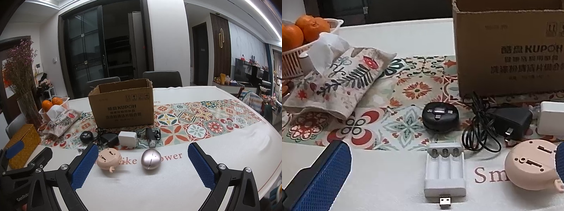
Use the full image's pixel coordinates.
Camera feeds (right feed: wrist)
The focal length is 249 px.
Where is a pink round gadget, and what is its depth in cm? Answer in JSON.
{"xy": [531, 166], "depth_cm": 24.4}
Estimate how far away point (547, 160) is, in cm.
24.7
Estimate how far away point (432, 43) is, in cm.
64.6
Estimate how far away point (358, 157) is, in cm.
31.2
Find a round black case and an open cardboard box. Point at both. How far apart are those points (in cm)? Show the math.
Round black case: at (441, 116), depth ≈ 34.4 cm
Open cardboard box: at (523, 44), depth ≈ 36.4 cm
Difference across the image ≈ 16.2 cm
Depth difference = 36.4 - 34.4 = 2.0 cm
Total distance = √(difference across the image² + depth difference²) = √(16.2² + 2.0²) = 16.3 cm
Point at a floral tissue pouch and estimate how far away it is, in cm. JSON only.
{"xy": [339, 82], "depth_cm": 38.0}
